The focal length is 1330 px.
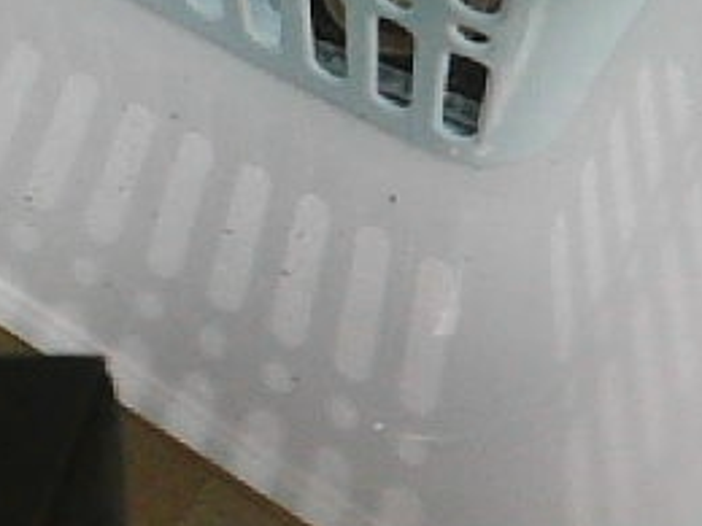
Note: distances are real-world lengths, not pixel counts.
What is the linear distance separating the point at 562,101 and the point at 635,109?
0.064 m

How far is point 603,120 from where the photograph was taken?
0.388 m

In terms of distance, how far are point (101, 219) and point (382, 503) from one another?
10.8cm

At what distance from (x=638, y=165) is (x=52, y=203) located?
0.547 feet

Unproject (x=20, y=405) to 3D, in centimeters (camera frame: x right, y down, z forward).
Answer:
(-2.5, 1.1, 10.4)

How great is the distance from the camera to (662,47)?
1.301 ft

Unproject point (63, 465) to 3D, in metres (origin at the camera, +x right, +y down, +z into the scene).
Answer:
(-0.020, 0.014, 0.097)

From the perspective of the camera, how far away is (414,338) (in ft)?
1.197

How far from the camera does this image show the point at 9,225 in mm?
372

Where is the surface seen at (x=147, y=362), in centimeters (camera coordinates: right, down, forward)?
(-5.4, 2.6, 36.1)

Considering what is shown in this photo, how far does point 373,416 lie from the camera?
35.8cm

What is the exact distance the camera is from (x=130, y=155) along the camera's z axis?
379 millimetres

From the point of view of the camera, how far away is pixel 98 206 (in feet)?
1.229

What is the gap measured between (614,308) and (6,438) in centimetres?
28.6

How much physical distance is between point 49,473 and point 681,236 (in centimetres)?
30.3

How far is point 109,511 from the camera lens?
11.2 centimetres

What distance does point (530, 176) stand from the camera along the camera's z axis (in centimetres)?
38.1

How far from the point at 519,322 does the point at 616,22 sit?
0.103 m
